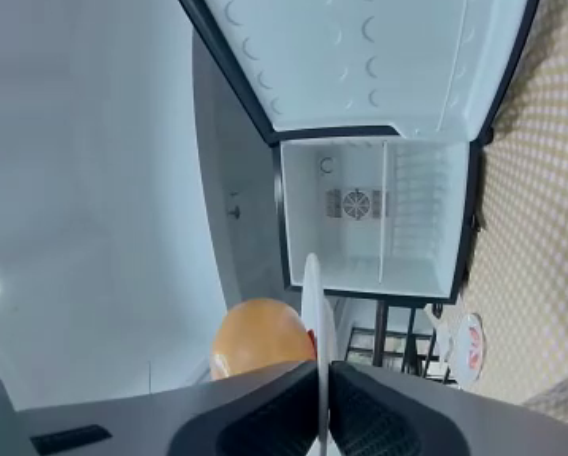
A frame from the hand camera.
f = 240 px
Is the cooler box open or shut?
The cooler box is open.

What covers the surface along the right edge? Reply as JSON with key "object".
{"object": "beige and white checked cloth"}

Order the point at <257, 337> and the spot at <287, 202> by distance to the camera: which is closest?
The closer one is the point at <257, 337>.

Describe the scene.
A white-lined cooler box with dark edges and a round fan grille inside sits on a checked cloth in a pale room, seen turned on its side. Black gripper fingers at the bottom edge hold a thin white object, next to a smooth, rounded orange object. A dark metal frame is visible in the background.

